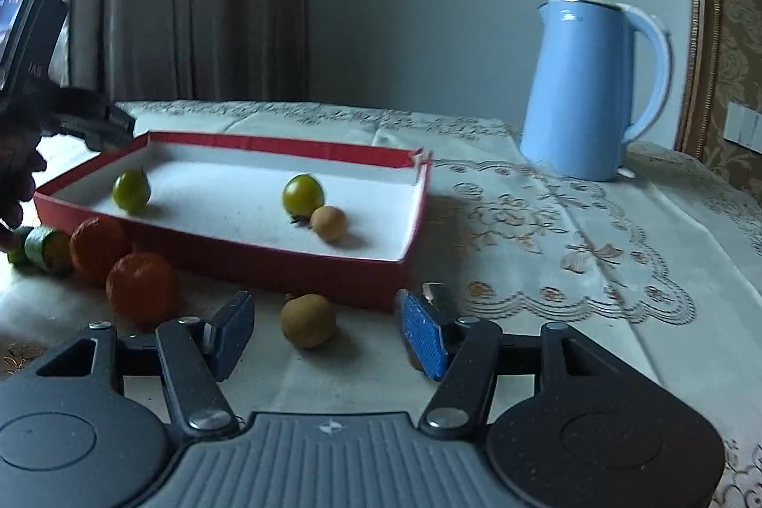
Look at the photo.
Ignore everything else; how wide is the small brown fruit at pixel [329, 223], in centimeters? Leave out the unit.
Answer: 2.7
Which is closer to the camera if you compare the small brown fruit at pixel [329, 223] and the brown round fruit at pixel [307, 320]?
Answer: brown round fruit
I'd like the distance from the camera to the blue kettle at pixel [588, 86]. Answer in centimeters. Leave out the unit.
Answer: 40.4
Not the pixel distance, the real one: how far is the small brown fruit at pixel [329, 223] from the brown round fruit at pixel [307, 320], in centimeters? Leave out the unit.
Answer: 10.4
